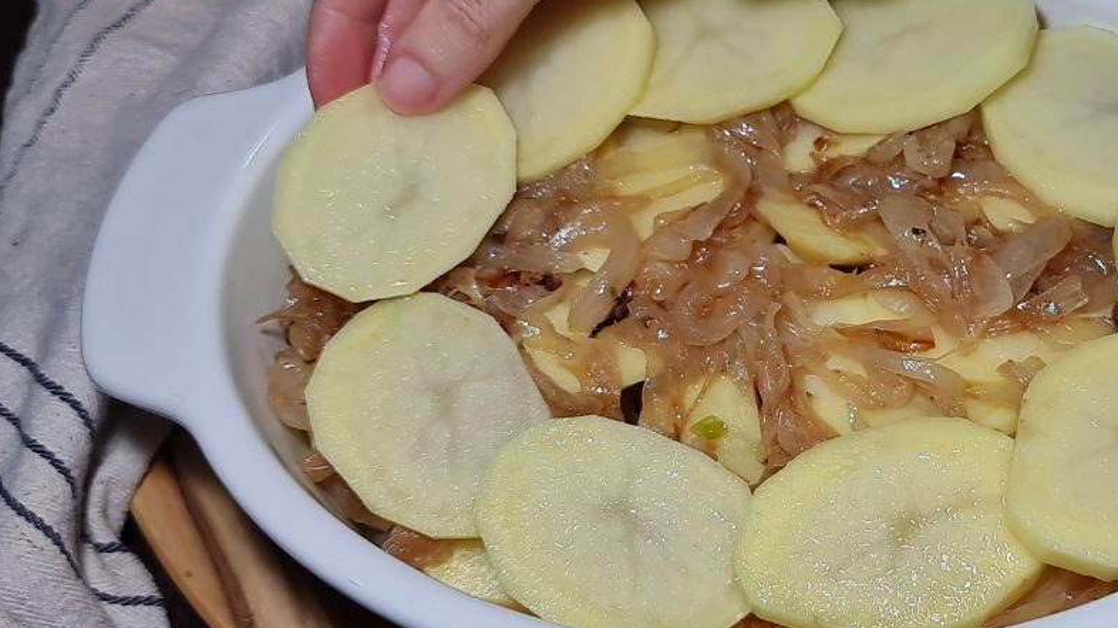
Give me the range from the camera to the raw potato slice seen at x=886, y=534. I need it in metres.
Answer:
around 0.525 metres
